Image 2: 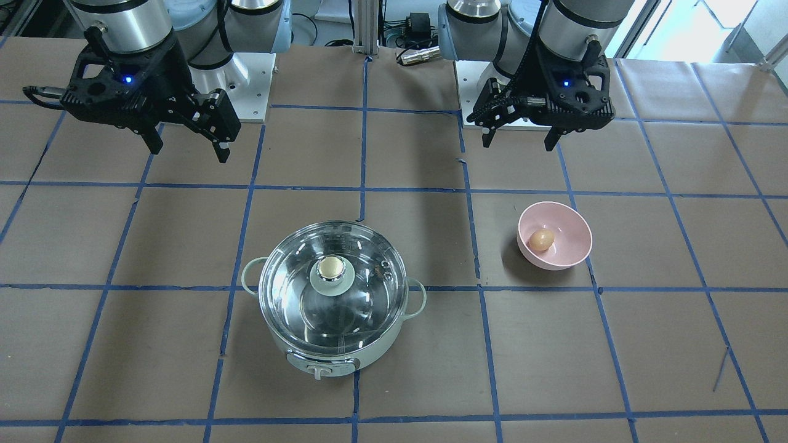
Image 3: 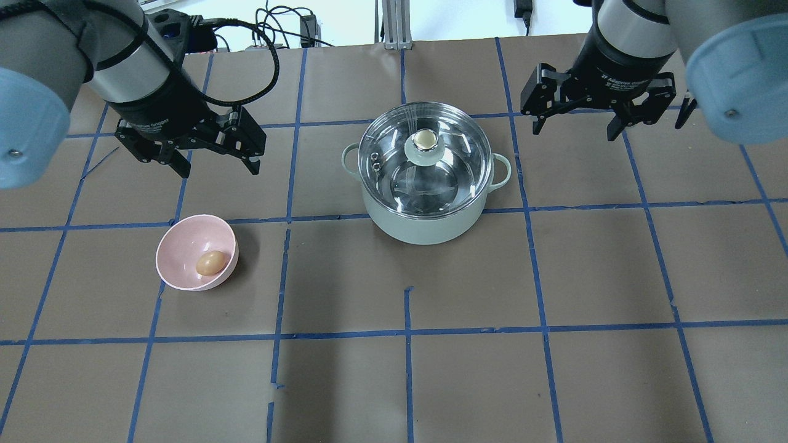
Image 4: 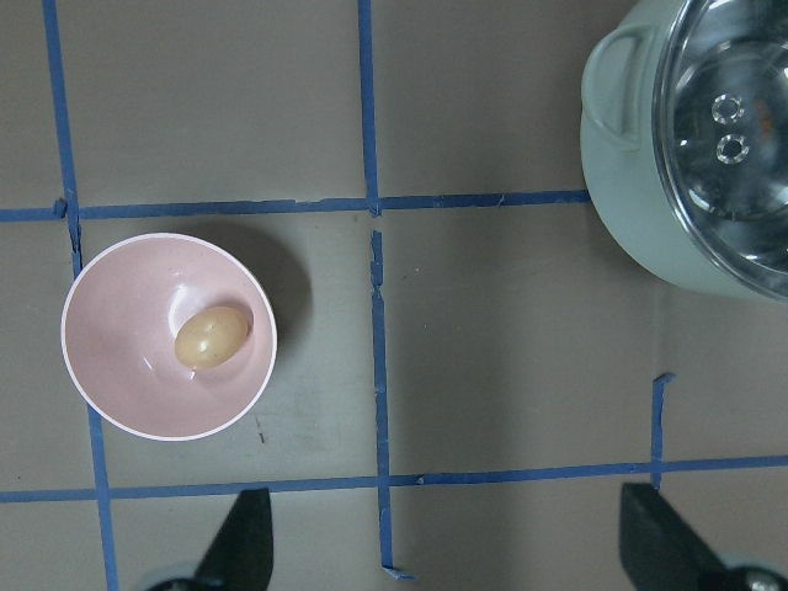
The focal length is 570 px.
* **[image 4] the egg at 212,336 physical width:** 1.7 inches
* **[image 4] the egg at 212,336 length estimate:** 2.5 inches
